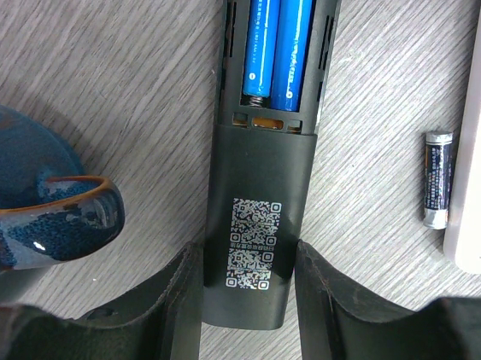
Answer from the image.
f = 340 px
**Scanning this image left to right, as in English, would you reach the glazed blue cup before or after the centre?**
before

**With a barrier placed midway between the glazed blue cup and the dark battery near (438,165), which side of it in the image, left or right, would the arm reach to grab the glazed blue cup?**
left

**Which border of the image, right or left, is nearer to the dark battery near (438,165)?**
right

